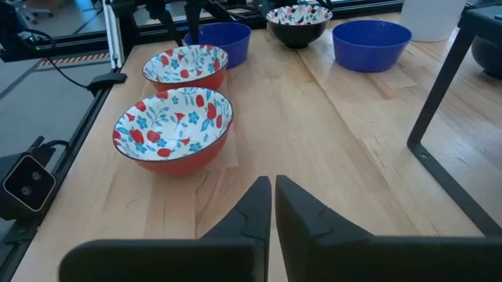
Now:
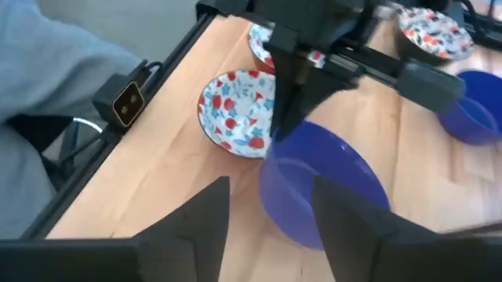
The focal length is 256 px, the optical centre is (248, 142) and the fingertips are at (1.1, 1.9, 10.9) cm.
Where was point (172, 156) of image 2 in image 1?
[111, 212]
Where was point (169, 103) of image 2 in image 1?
[89, 169]
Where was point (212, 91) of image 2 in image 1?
[125, 126]
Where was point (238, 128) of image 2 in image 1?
[174, 152]
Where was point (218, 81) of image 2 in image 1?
[128, 115]
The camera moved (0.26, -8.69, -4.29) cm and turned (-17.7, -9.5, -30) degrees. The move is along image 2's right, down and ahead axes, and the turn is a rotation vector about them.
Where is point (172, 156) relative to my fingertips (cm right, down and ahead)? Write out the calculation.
Same point in image 1: (111, 212)
Lens distortion: small
Without the rotation = (111, 212) rotated by (17.7, 9.5, 30) degrees = (164, 71)
Parallax in y = 71 − 156 = -85 px
Pixels from centre = 71 − 142 = -71 px
Depth = (focal length × move down − pixels from centre × move ahead) ÷ parallax = (256 × (-8.69) − (-71) × (-4.29)) ÷ (-85) = (-2224.64 − 304.59) ÷ (-85) = -2529.23 ÷ (-85) = 29.8 cm
Right of the camera = (x − centre x) × depth ÷ focal length = (172 − 248) × 29.8 ÷ 256 = -8.8 cm
Down from the camera = (y − centre y) × depth ÷ focal length = (156 − 142) × 29.8 ÷ 256 = 1.6 cm
Offset = (right, down, depth) − fingertips = (-8.8, 1.6, 29.8) − (1.1, 1.9, 10.9) = (-9.9, -0.3, 18.9) cm
Between the fingers? no
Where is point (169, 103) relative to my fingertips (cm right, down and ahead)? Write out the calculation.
Same point in image 1: (89, 169)
Lens distortion: small
Without the rotation = (89, 169) rotated by (17.7, 9.5, 30) degrees = (161, 22)
Parallax in y = 22 − 103 = -81 px
Pixels from centre = 22 − 142 = -120 px
Depth = (focal length × move down − pixels from centre × move ahead) ÷ parallax = (256 × (-8.69) − (-120) × (-4.29)) ÷ (-81) = (-2224.64 − 514.8) ÷ (-81) = -2739.44 ÷ (-81) = 33.8 cm
Right of the camera ≈ -10.4 cm
Down from the camera ≈ -5.3 cm
Offset = (right, down, depth) − fingertips = (-10.4, -5.3, 33.8) − (1.1, 1.9, 10.9) = (-11.5, -7.2, 22.9) cm
Between the fingers? no
